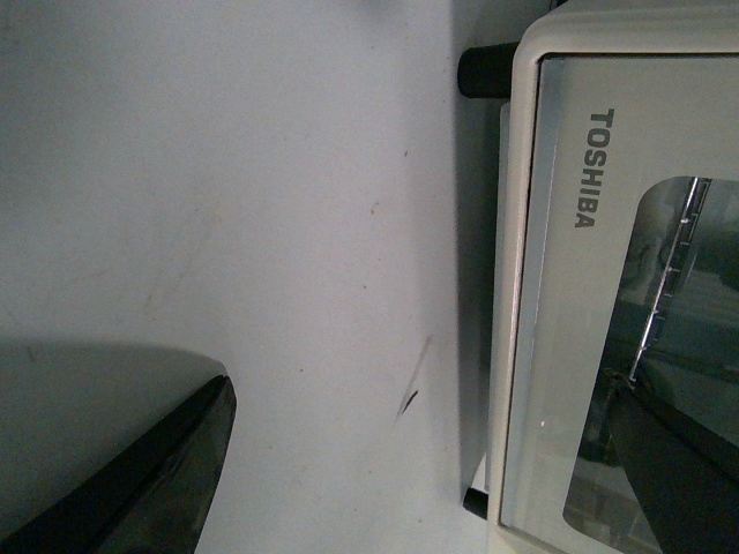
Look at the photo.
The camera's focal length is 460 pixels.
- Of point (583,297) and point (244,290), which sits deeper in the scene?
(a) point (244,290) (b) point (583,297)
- (b) point (583,297)
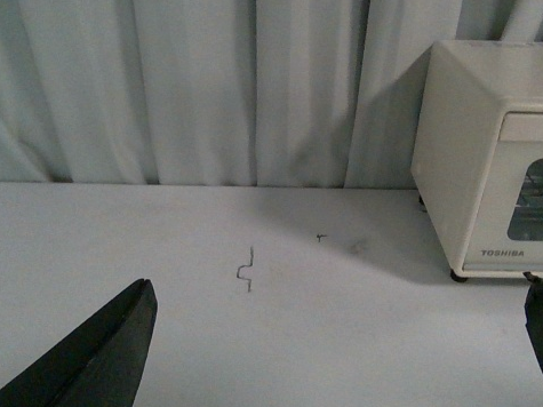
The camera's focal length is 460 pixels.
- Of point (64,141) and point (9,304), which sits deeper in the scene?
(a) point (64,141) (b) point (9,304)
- (a) point (64,141)
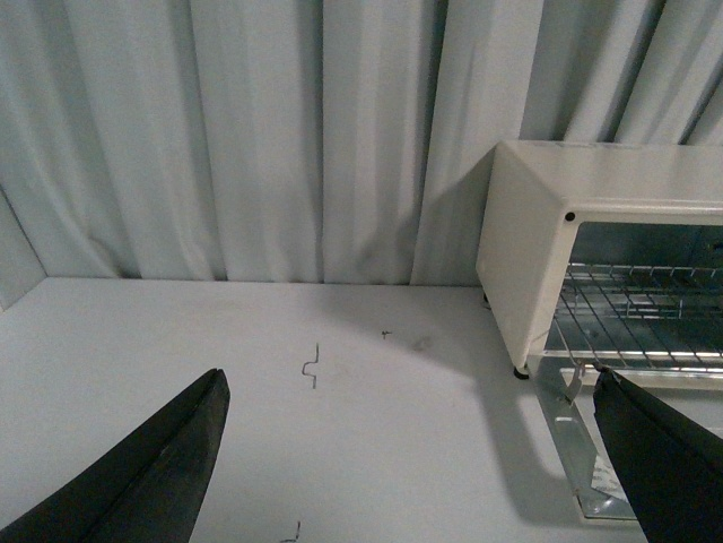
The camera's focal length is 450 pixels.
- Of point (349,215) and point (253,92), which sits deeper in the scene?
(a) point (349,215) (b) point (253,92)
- (a) point (349,215)
